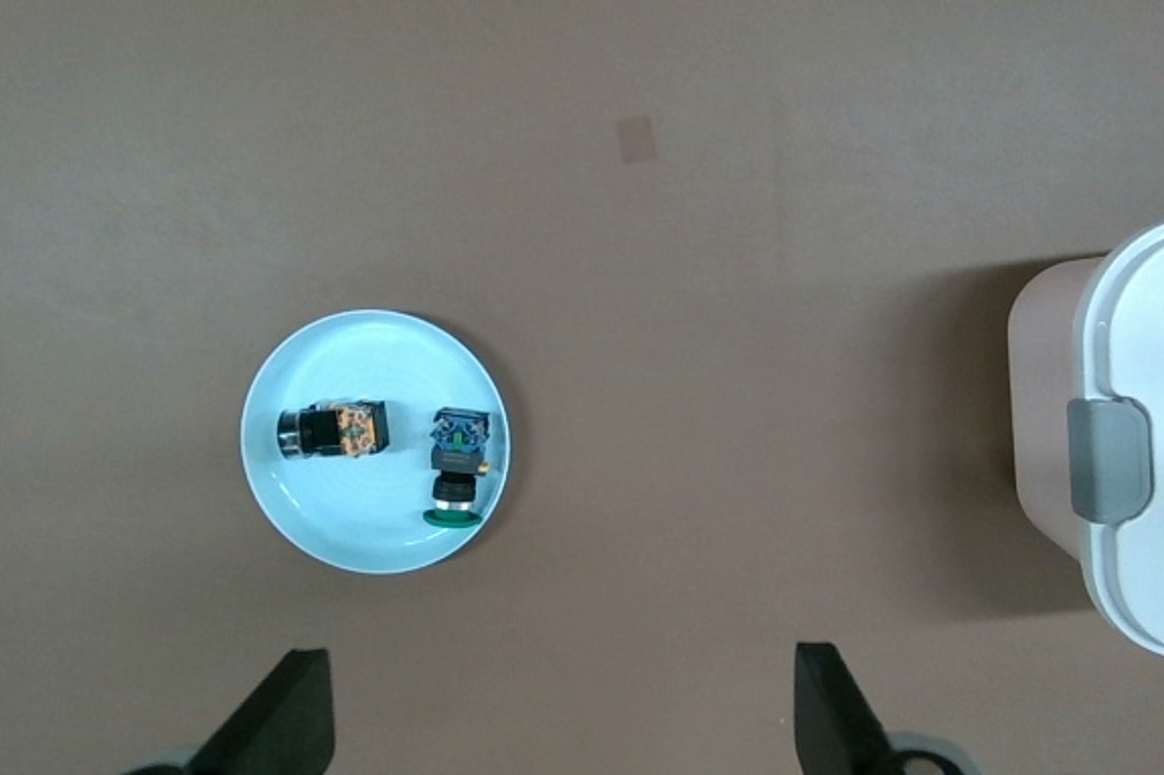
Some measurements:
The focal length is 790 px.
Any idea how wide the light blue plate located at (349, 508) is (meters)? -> 0.183 m
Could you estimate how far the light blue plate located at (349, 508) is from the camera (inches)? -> 21.7 in
